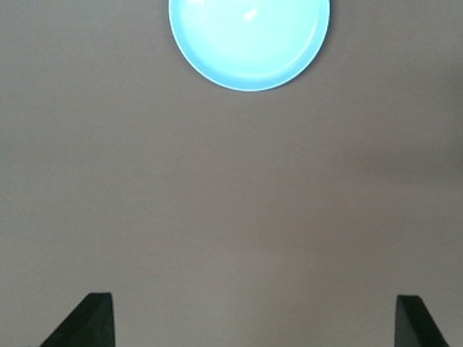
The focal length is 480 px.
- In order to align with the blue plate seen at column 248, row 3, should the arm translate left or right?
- Left
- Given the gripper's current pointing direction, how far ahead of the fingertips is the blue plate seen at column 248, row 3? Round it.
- 41 cm
